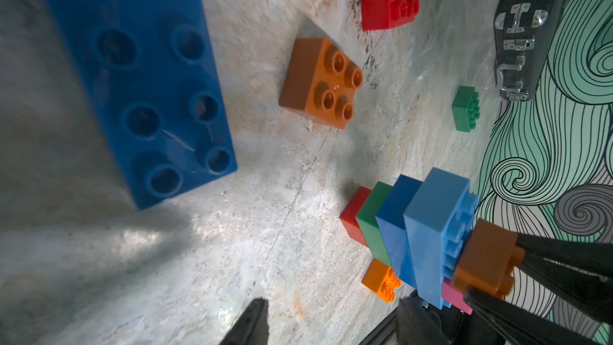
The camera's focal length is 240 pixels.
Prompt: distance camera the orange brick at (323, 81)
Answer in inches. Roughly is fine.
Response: 4 inches.

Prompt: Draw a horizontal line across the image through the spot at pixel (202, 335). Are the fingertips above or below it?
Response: Above.

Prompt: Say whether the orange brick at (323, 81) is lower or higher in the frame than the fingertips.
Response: Higher.

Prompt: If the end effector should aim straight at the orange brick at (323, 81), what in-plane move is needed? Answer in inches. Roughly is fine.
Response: 0 inches left, then 3 inches up.

